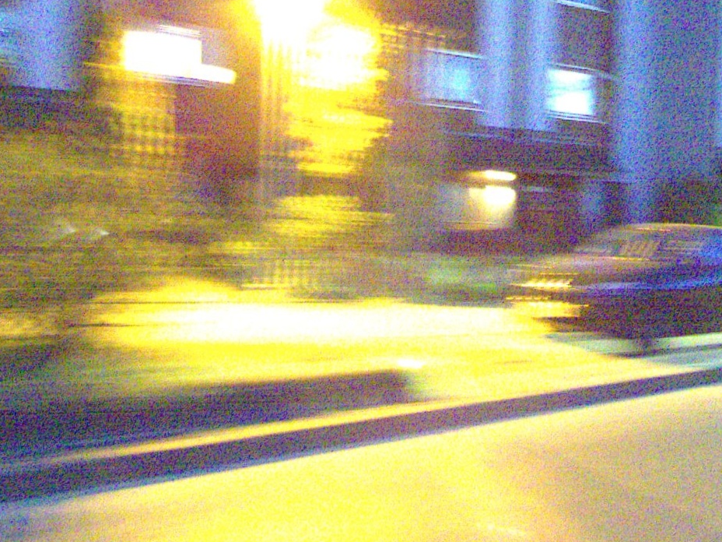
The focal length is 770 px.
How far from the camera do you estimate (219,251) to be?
13.7 m

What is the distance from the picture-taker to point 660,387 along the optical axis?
7.35 m

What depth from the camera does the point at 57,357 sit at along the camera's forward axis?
17.9ft

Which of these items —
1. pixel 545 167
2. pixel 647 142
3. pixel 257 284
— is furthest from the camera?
pixel 647 142

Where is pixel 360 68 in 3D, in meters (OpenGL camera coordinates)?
(0.00, 2.84, -11.11)

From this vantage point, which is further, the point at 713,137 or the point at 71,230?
the point at 713,137

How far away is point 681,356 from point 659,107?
13.3m

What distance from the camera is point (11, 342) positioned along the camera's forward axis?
588 centimetres

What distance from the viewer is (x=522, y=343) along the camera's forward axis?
28.5 ft

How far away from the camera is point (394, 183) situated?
12438 mm

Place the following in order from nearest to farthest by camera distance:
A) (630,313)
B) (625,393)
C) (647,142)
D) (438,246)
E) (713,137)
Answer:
(625,393), (630,313), (438,246), (713,137), (647,142)

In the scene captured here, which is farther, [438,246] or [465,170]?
[465,170]

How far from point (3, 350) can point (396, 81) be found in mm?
7819

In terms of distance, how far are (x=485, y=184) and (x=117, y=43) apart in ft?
35.6

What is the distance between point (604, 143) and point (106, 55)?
13.2 metres

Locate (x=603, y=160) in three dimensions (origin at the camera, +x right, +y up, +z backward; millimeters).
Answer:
(5765, 2503, -17936)

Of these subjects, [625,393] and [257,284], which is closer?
[625,393]

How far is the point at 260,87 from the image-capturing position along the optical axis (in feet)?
43.8

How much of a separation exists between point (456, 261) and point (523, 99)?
688cm

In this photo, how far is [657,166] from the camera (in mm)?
19990

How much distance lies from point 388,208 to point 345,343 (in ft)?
18.6

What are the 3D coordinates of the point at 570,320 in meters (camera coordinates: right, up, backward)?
(2.37, -0.54, -8.59)

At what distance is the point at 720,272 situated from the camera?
9.13 metres
